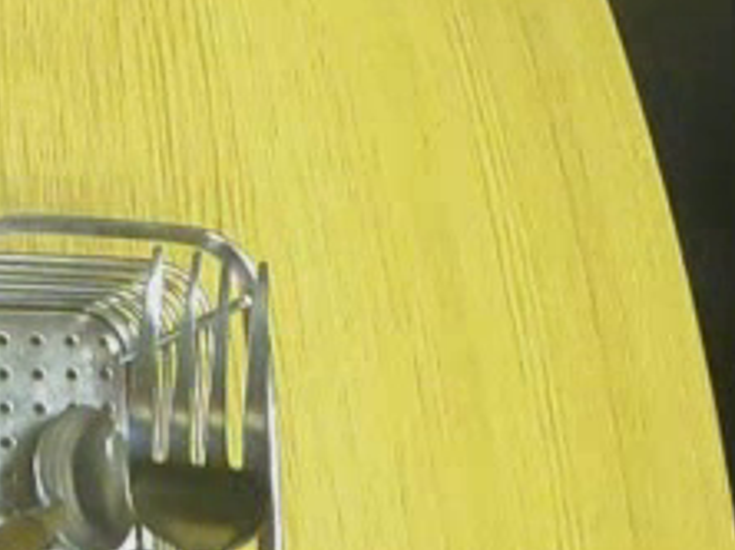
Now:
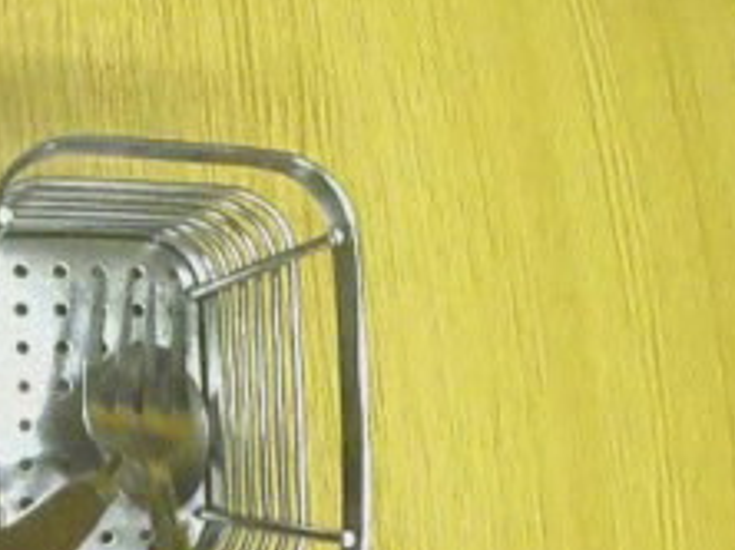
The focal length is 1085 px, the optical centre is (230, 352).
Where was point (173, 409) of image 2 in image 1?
[105, 462]
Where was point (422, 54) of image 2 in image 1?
[327, 138]
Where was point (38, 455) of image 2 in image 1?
out of view
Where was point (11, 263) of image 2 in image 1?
out of view
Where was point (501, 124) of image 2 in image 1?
[400, 201]
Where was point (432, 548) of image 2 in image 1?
out of view
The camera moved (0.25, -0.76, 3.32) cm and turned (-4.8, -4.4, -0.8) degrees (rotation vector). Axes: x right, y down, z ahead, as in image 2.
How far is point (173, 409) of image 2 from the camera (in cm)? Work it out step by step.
Same point in image 1: (105, 462)
Lens distortion: too large to triangulate
Depth ≈ 28.6 cm
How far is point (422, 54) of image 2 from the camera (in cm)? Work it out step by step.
Same point in image 1: (327, 138)
Lens distortion: too large to triangulate
Depth ≈ 37.0 cm
